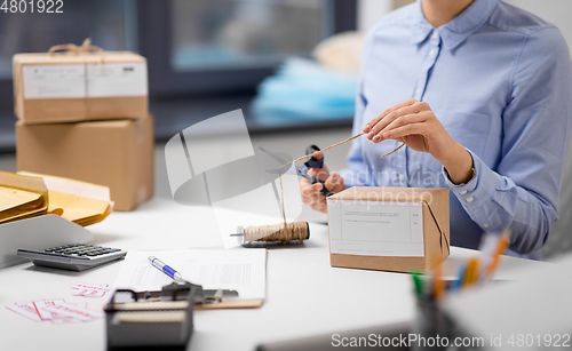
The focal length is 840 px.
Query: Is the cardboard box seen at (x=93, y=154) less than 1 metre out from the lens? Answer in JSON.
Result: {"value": false}
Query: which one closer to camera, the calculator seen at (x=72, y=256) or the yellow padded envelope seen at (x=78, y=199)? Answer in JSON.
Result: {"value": "calculator"}
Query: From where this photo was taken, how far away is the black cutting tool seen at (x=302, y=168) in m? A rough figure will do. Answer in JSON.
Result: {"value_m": 1.4}
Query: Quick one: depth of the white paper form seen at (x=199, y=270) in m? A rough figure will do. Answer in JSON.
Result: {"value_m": 1.2}
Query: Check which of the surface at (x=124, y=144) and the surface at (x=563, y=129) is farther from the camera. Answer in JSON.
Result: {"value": "surface at (x=124, y=144)"}
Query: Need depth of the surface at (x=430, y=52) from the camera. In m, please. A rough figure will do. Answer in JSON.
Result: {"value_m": 1.5}
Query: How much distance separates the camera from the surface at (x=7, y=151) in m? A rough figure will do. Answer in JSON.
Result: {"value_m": 1.8}
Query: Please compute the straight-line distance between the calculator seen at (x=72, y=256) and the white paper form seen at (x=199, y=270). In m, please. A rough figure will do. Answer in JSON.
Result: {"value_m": 0.2}
